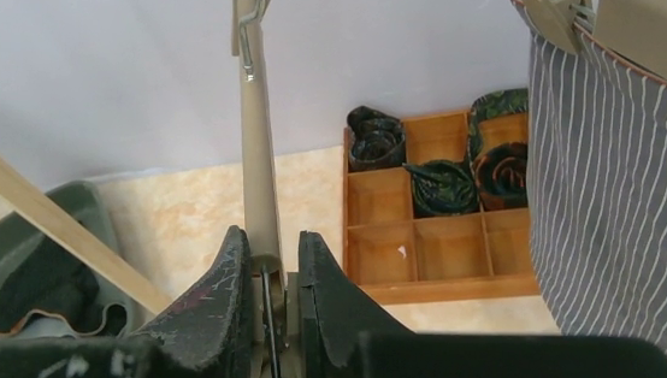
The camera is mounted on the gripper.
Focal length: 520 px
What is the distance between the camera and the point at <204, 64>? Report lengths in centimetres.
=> It's about 69.5 cm away.
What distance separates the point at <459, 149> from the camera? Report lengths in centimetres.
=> About 73.7 cm.
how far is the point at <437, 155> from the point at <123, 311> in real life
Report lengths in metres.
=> My estimate is 0.490 m.
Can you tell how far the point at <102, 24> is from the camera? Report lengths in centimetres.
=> About 64.0 cm from the camera.
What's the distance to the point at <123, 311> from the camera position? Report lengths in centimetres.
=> It's 71.1 cm away.
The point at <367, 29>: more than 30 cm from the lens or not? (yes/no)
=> Yes
